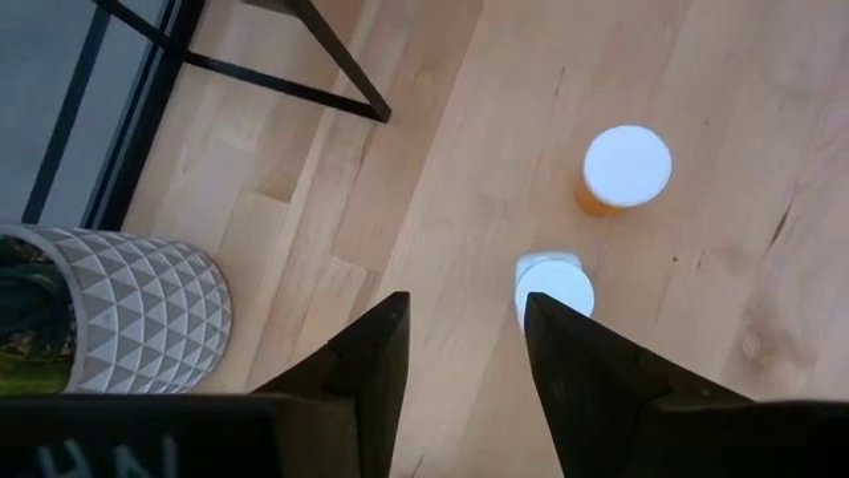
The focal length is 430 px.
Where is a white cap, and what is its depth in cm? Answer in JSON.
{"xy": [629, 158], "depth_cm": 23.4}
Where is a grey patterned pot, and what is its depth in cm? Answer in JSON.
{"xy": [146, 283], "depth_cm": 26.4}
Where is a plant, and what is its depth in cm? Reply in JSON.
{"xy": [36, 310], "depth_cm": 21.5}
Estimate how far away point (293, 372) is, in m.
0.07
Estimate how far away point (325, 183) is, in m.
0.34
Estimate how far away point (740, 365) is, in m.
0.27
